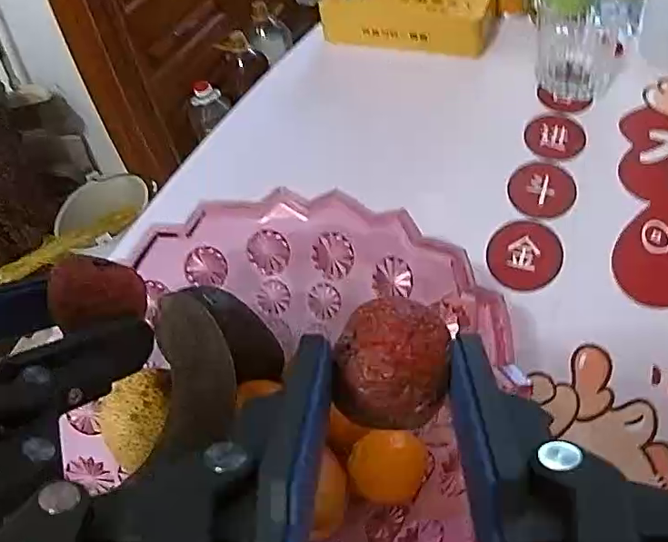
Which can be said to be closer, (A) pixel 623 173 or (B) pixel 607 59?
(A) pixel 623 173

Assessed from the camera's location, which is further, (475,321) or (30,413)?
(475,321)

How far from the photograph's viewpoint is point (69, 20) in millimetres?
1003

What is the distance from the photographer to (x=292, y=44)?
1637 millimetres

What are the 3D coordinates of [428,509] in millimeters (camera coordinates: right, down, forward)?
(44, 118, 253)

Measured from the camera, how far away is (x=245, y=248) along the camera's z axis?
1.180ft

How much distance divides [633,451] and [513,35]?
0.452 metres

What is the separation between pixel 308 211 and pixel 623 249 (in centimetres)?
22.7

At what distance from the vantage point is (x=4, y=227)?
1.191 metres

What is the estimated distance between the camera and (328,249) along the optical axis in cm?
34.8

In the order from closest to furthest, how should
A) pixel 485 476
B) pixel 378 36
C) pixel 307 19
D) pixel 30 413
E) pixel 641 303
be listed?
pixel 485 476 → pixel 30 413 → pixel 641 303 → pixel 378 36 → pixel 307 19

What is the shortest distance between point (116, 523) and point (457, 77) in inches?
20.34

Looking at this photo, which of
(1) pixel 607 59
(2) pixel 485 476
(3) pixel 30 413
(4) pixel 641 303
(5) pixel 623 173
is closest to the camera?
(2) pixel 485 476

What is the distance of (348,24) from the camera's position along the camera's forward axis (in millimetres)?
556

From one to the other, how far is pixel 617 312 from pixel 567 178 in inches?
5.08

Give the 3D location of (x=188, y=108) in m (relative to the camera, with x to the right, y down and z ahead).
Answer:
(-0.407, -0.437, 1.450)

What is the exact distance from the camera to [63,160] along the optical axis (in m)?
1.336

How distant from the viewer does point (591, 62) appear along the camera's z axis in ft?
1.457

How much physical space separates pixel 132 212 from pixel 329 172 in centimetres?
99.9

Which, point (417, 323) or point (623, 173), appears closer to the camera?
point (417, 323)

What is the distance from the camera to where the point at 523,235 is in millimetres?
387

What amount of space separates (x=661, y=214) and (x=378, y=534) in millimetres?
312

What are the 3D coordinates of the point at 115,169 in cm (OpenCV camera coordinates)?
(-57.9, -25.3, 137.0)
